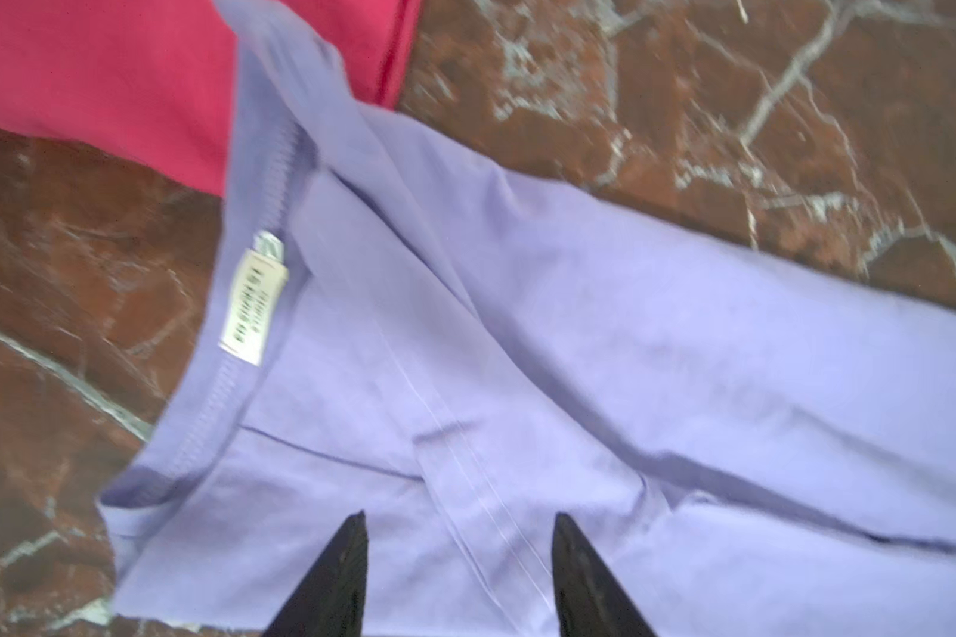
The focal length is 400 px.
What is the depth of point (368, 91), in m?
0.152
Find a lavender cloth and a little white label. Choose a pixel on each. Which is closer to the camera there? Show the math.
Lavender cloth: at (526, 355), depth: about 17.6 cm
Little white label: at (260, 276), depth: about 15.0 cm
Compare the depths: 15.0 < 17.6
Closer to the camera: little white label
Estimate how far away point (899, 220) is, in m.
0.206
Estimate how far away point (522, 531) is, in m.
0.162
